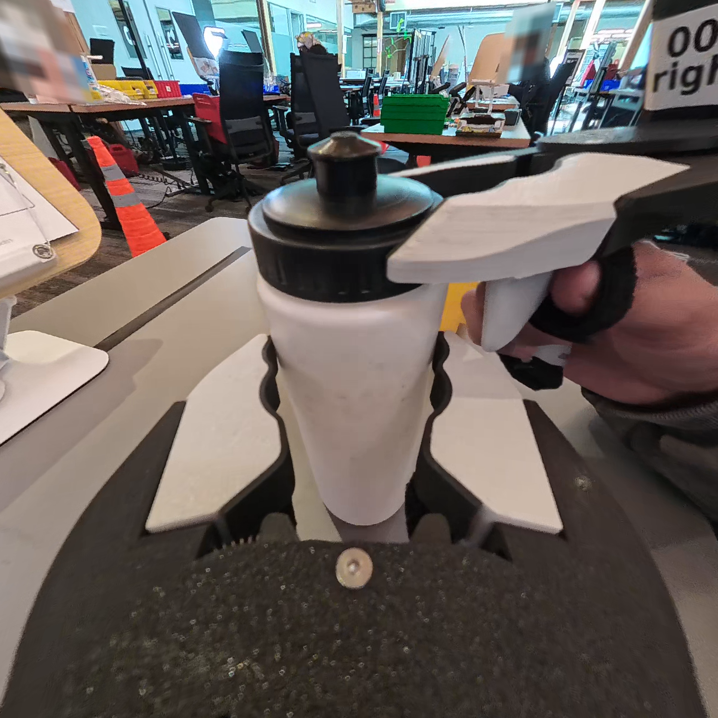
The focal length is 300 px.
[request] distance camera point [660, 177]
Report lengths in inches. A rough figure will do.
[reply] roughly 3in
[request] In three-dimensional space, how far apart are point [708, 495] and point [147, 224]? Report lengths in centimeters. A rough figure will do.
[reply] roughly 212cm
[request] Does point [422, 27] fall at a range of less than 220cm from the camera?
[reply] no
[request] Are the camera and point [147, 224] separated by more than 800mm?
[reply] yes
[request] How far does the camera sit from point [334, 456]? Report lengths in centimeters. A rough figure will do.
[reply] roughly 14cm
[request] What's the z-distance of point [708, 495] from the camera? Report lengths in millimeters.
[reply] roughly 198mm
